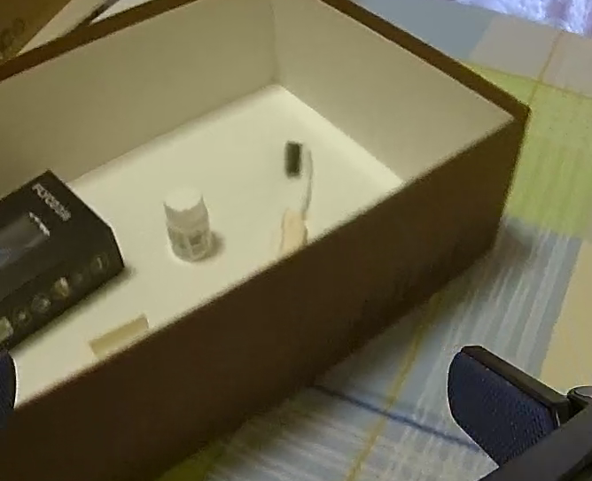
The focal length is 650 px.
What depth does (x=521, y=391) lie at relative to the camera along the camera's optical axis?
4.37 inches

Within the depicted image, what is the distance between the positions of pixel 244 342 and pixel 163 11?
267mm

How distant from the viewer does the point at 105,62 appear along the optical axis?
1.456 feet

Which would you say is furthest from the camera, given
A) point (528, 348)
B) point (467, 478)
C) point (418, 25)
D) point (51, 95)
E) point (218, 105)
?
point (418, 25)

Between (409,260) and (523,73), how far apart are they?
12.09 inches

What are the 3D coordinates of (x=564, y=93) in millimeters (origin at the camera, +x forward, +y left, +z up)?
(553, -243, 127)

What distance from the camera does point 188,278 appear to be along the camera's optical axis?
425mm

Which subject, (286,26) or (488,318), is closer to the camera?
(488,318)

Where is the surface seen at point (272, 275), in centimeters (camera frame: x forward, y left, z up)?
(28.0, 1.0, -1.5)

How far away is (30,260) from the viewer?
1.237 feet

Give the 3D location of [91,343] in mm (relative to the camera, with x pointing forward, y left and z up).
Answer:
(392, 124, -65)

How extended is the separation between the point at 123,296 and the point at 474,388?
12.74 inches

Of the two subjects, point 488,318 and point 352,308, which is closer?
point 352,308

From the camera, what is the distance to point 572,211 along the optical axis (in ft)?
1.503

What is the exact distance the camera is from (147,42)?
0.456 meters

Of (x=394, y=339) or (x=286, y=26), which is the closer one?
(x=394, y=339)

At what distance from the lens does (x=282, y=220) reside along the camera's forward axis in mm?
455

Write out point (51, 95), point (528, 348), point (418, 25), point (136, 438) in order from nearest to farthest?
point (136, 438)
point (528, 348)
point (51, 95)
point (418, 25)

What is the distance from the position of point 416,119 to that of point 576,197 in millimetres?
144

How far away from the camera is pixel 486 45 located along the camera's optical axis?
60.5cm

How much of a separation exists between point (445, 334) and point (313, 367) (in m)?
0.086

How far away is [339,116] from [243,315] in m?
0.261

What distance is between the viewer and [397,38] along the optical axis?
0.408 metres
